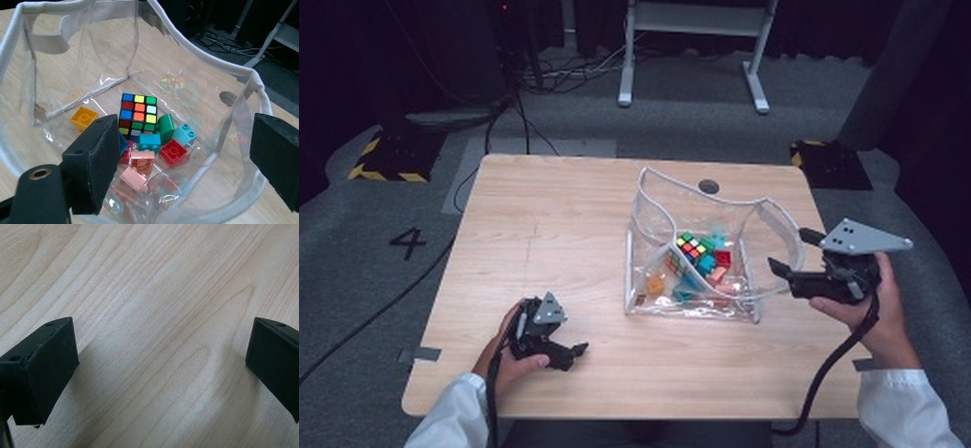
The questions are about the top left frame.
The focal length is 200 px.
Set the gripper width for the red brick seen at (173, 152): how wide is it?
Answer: 0.036 m.
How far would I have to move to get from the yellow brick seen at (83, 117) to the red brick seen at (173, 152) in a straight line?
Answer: 0.153 m.
